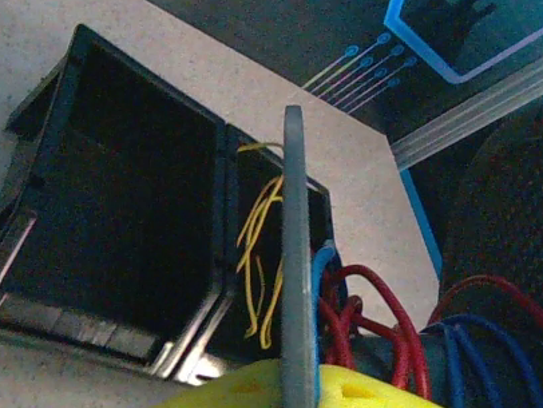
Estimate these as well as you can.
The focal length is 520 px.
(1) Say the depth of pixel (158,91). Report lengths in meters.
Solution: Approx. 0.351 meters
(2) How far does the camera sit from pixel (294,304) in meters?
Solution: Approx. 0.059 meters
(3) is the camera less than 0.3 meters away from pixel (440,86)
Write 1 for yes and 0 for no.
Solution: 0
(4) How far from the camera would you say pixel (322,177) is in meters?
Solution: Approx. 0.638 meters
(5) Estimate how far from the lens pixel (150,54) is. Report lengths in meters.
Solution: Approx. 0.491 meters
(6) How far away does pixel (82,360) sit from the point where this was shot in meters?
Solution: Approx. 0.281 meters
(7) Pixel (158,91) is how far from pixel (150,54) in meters?
Solution: Approx. 0.159 meters
(8) How far off is pixel (221,284) from whoever took this picture in meters?
Solution: Approx. 0.307 meters
